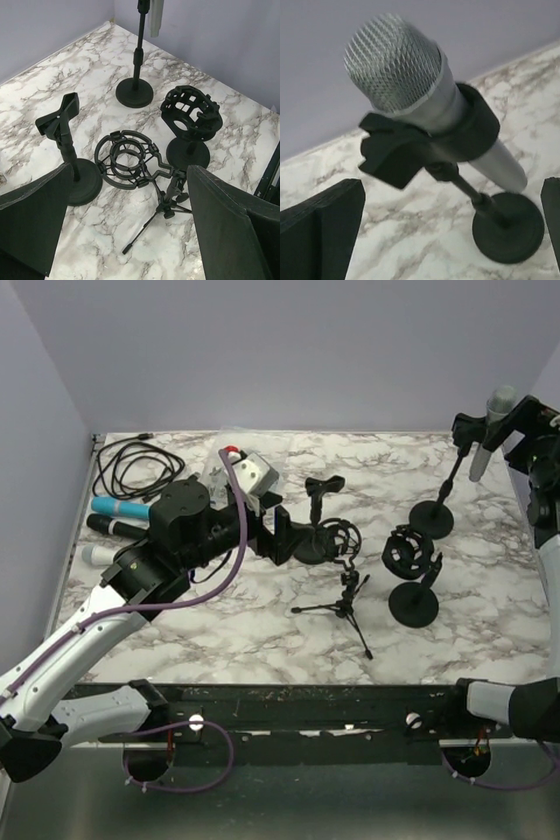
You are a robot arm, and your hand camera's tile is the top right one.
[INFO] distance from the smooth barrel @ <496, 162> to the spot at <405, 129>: 8.3 cm
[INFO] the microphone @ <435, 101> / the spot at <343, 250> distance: 8.7 cm
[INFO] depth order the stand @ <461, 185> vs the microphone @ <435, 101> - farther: the stand
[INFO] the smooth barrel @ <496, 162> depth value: 25.6 cm
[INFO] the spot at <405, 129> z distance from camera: 22.2 cm
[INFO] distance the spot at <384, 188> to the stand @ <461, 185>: 32.7 cm
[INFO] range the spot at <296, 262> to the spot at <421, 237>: 46.1 cm
